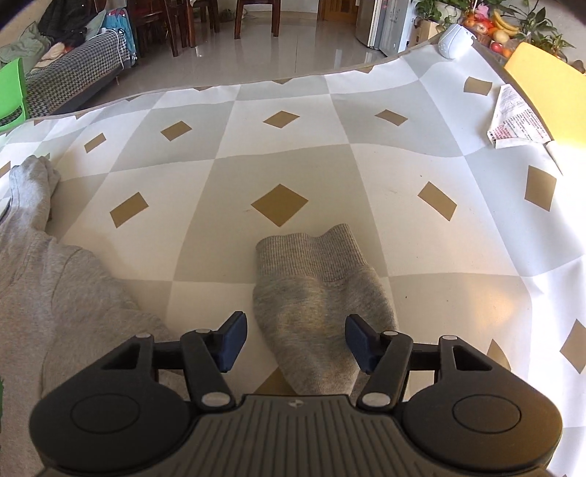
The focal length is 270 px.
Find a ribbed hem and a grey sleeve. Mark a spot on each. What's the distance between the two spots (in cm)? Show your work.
Ribbed hem: at (328, 257), depth: about 20.8 cm
Grey sleeve: at (96, 315), depth: about 16.4 cm
Difference across the image: about 18.2 cm
Depth difference = 20.8 - 16.4 = 4.4 cm
Straight-line distance = sqrt(difference across the image^2 + depth difference^2) = sqrt(18.2^2 + 4.4^2) = 18.7 cm
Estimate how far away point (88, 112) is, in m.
0.461
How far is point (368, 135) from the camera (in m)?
0.335
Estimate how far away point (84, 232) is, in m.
0.240
